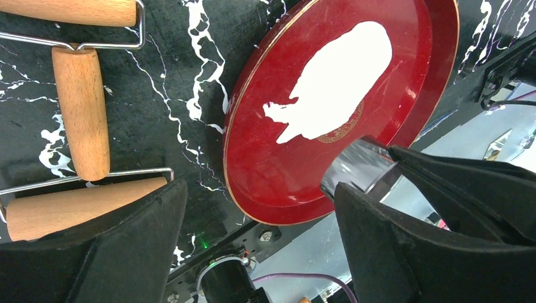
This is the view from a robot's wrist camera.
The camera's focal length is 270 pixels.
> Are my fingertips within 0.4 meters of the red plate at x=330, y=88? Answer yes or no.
yes
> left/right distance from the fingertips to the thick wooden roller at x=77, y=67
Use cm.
left 10 centimeters
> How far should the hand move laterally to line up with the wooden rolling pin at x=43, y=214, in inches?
left 6 inches
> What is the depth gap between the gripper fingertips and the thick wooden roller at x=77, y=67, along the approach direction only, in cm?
around 5 centimeters
